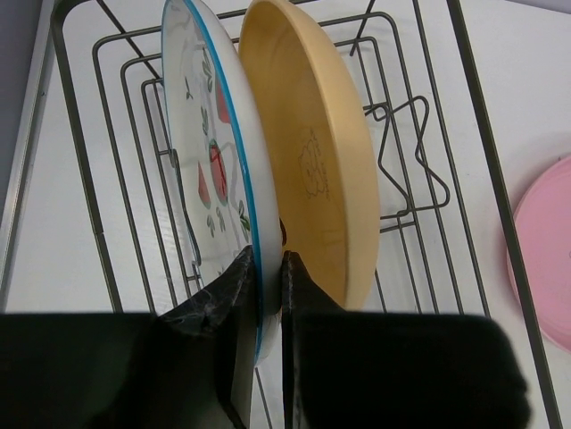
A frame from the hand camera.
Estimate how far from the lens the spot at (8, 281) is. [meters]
0.307
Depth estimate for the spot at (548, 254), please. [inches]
13.0
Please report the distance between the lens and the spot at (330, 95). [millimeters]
121
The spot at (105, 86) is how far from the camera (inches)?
12.3
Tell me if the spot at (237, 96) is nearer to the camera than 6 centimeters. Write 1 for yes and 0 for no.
0
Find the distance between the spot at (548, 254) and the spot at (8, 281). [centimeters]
49.8
